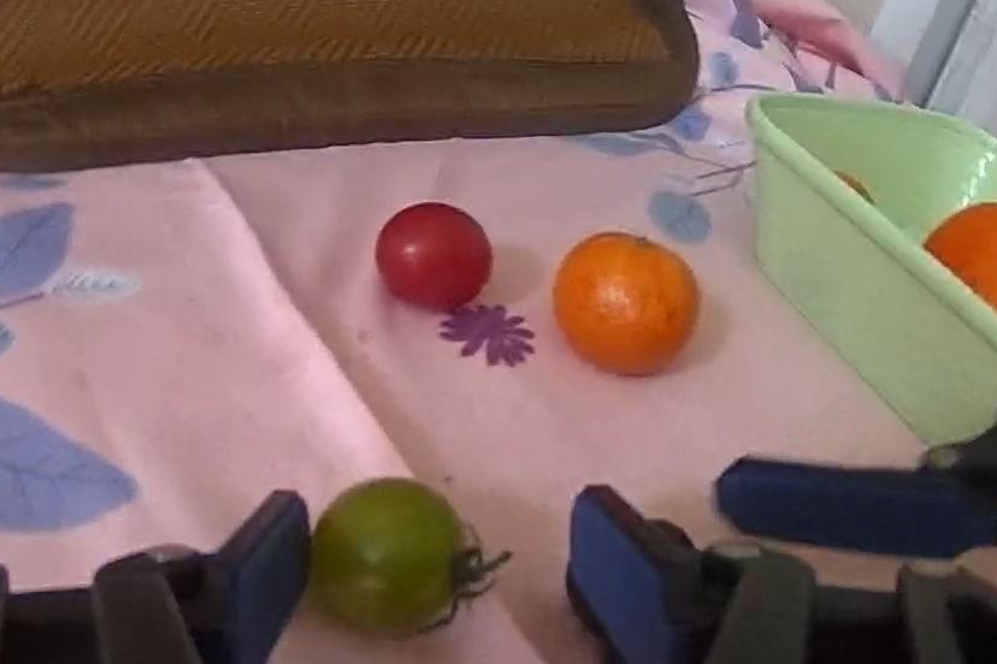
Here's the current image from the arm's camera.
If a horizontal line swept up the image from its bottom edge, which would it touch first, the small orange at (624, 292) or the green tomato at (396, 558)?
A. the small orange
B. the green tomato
B
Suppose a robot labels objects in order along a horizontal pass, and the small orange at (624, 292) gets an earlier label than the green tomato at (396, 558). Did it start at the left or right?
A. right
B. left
A
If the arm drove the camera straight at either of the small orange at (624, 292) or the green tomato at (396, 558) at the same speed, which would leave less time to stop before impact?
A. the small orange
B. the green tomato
B
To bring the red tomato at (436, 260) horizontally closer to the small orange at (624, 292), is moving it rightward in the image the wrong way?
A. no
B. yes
A
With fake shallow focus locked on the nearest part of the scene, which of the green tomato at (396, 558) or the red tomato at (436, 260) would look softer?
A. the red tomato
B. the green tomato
A
